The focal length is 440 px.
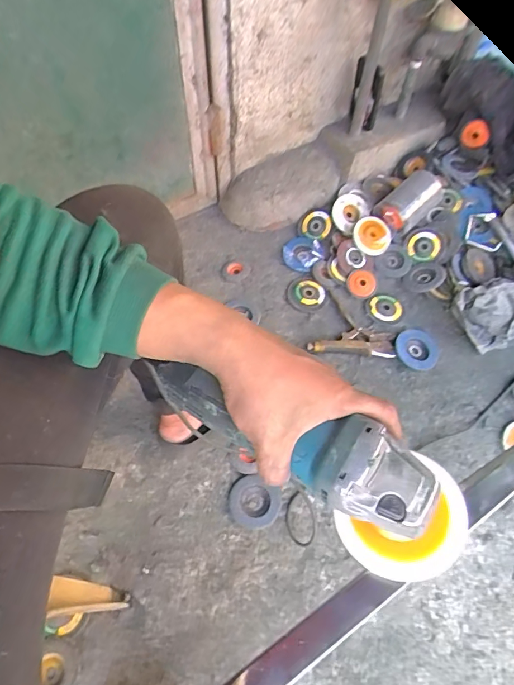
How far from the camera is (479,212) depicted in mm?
1106

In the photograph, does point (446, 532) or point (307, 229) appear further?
point (307, 229)

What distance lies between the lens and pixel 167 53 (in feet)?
2.646

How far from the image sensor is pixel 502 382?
929mm

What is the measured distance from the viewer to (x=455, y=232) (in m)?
1.106

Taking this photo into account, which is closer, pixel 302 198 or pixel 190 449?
pixel 190 449

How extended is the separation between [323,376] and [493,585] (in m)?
0.676

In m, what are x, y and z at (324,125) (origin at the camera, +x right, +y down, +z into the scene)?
(0.174, -0.554, 1.115)

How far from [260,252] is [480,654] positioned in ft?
2.946

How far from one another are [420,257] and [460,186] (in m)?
0.242

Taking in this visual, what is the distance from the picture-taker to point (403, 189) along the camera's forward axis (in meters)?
1.066

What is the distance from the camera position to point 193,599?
0.717 meters

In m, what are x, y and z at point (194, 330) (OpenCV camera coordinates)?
(-0.042, -0.008, 0.297)

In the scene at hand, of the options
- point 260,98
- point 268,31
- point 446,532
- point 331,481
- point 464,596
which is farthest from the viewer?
point 260,98

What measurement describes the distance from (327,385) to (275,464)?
0.067 metres

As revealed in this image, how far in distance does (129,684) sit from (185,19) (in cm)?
107.4

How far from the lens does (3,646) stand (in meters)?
0.279

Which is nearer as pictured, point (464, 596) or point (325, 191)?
point (464, 596)

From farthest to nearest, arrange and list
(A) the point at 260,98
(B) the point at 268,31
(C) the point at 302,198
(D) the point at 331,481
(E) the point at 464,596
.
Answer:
(C) the point at 302,198 → (A) the point at 260,98 → (B) the point at 268,31 → (E) the point at 464,596 → (D) the point at 331,481

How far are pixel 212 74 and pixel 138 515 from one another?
85.2 cm

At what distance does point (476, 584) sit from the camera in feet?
2.426

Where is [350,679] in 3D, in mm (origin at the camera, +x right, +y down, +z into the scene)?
(143, 517, 668)

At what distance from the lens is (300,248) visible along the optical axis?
3.536ft
